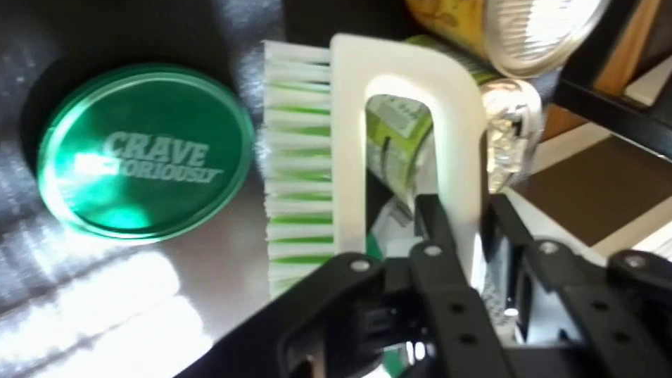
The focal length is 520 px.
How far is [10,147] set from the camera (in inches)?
8.06

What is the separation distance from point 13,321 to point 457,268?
0.727 feet

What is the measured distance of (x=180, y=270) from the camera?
28.7 cm

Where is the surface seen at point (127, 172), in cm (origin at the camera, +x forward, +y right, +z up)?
(22.4, -8.7, 0.7)

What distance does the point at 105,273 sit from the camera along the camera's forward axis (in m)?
0.261

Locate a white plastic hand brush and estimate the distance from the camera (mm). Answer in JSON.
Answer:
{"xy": [349, 158], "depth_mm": 151}

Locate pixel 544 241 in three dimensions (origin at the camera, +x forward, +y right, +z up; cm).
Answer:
(12.7, 5.2, -1.3)

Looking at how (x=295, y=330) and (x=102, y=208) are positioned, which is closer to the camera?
(x=295, y=330)

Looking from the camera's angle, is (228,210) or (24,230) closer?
(24,230)

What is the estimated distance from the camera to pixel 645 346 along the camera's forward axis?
84mm

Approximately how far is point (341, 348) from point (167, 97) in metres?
0.140

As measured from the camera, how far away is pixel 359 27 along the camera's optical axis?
10.11 inches

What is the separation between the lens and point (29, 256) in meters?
0.234

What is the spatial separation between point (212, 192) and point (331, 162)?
0.112 meters

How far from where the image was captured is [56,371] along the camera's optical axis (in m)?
0.280

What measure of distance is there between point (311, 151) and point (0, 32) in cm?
11.7

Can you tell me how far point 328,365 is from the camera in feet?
0.371

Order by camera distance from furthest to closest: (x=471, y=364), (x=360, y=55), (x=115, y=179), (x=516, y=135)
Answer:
1. (x=516, y=135)
2. (x=115, y=179)
3. (x=360, y=55)
4. (x=471, y=364)
